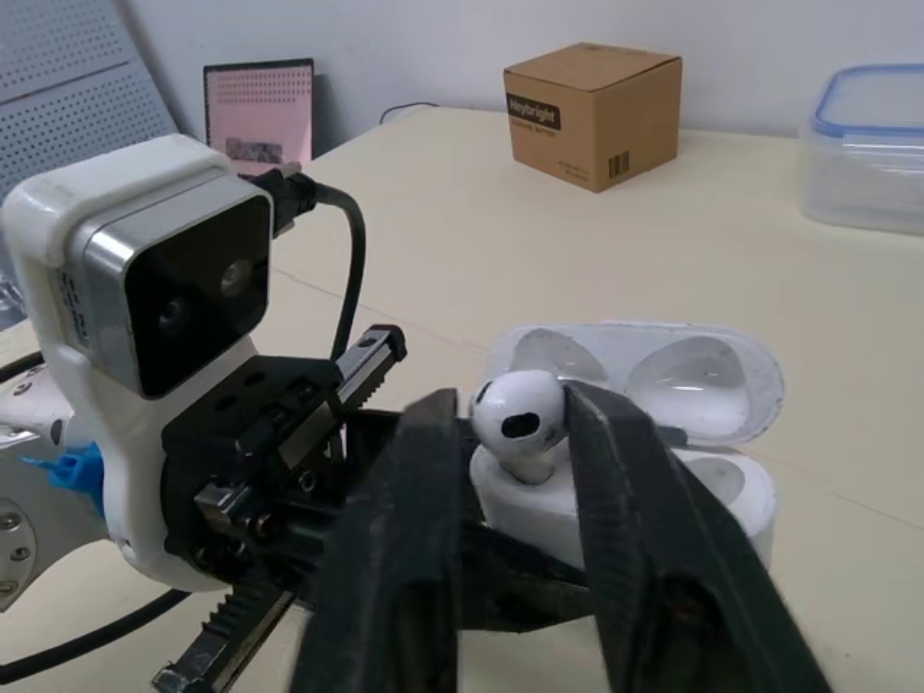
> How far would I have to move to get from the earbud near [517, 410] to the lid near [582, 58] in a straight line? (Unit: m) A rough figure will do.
Roughly 0.59 m
